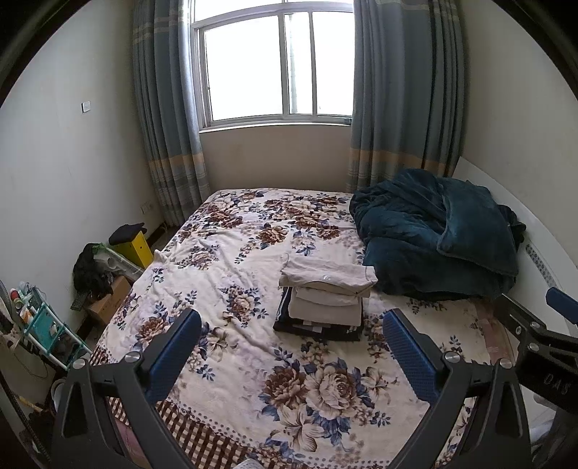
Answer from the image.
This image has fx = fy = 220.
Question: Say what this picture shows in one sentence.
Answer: A gripper's camera looks across a bedroom at a bed with folded cloth on it, beneath a bright window framed by grey curtains.

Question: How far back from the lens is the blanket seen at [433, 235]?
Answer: I'd say 55.9cm.

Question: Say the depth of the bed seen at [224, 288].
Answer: Its depth is about 66.0cm.

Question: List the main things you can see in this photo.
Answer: A bed with a floral cover, a stack of folded cloth, a dark teal bundle of bedding, curtains, a window, a small rack and parts of a gripper are in view.

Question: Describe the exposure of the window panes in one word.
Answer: Overexposed

